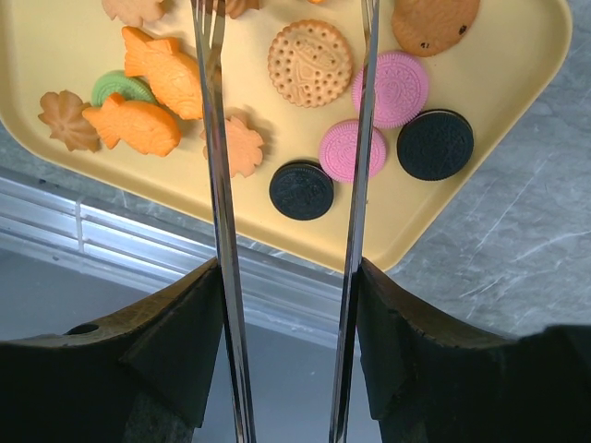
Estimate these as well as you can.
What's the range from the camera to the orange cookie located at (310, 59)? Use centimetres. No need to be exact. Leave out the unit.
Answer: 20
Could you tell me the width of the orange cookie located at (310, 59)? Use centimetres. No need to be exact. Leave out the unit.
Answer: 5
